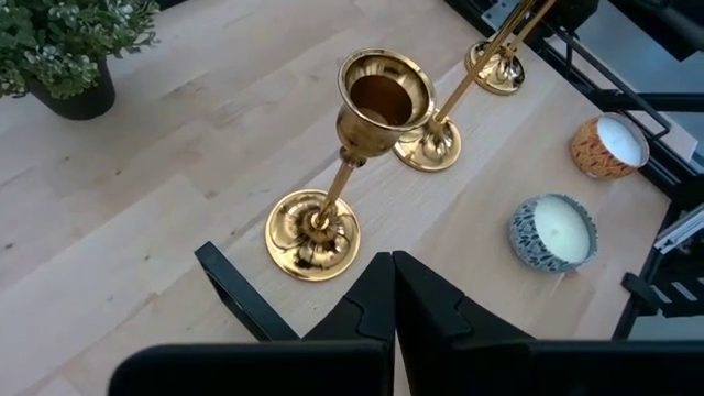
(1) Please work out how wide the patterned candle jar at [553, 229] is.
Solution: It's about 6.9 centimeters across.
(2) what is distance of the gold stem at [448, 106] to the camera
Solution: It's roughly 27.3 centimeters from the lens.
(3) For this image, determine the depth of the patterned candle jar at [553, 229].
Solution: The depth is 27.4 centimeters.
